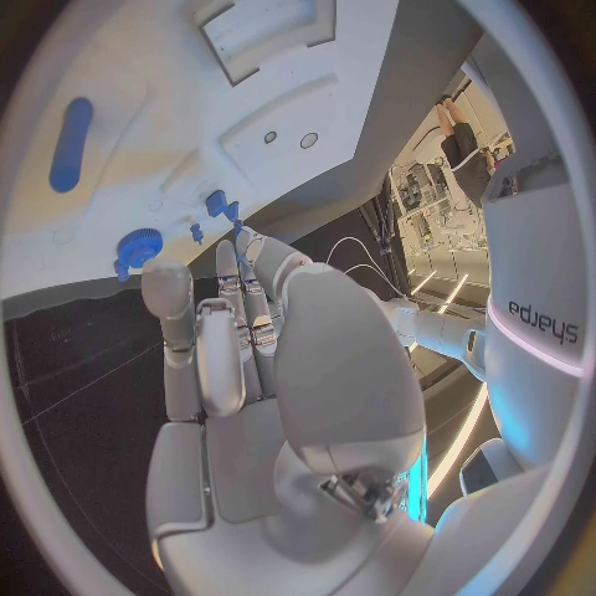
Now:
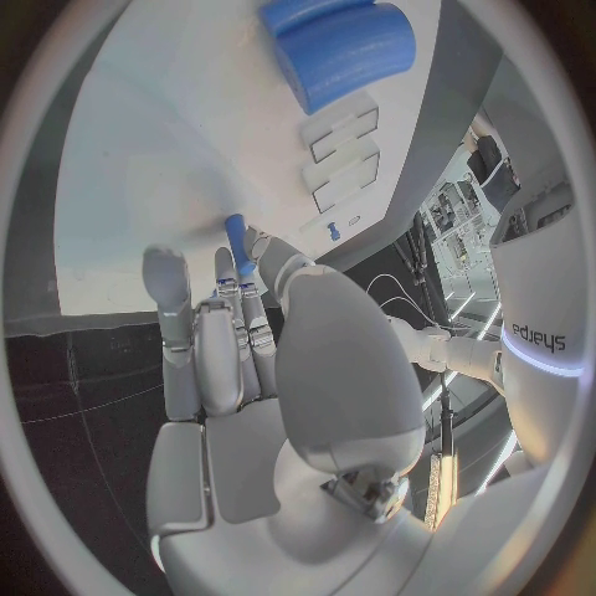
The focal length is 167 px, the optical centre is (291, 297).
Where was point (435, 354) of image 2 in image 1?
[402, 327]
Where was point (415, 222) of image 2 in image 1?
[384, 188]
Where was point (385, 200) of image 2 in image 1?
[353, 126]
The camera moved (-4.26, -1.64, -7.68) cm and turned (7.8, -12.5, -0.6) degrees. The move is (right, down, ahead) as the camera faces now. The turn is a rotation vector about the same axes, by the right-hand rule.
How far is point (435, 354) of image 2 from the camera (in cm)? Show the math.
Same point in image 1: (402, 327)
Lens distortion: too large to triangulate
Estimated depth ≈ 41.7 cm
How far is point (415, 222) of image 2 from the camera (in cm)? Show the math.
Same point in image 1: (384, 188)
Lens distortion: too large to triangulate
Estimated depth ≈ 56.6 cm
